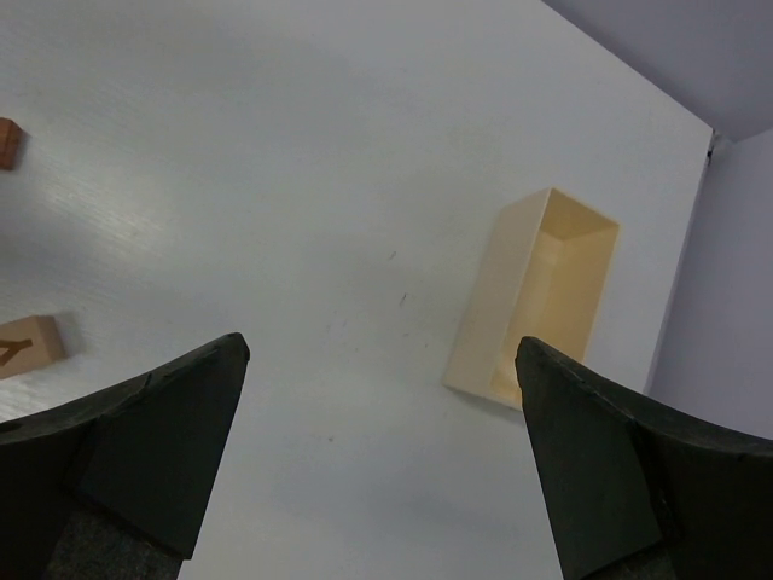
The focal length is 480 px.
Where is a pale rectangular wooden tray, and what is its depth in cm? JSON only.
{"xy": [532, 296], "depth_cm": 42.3}
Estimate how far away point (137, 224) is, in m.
0.325
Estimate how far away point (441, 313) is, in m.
0.397
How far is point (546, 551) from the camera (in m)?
0.415
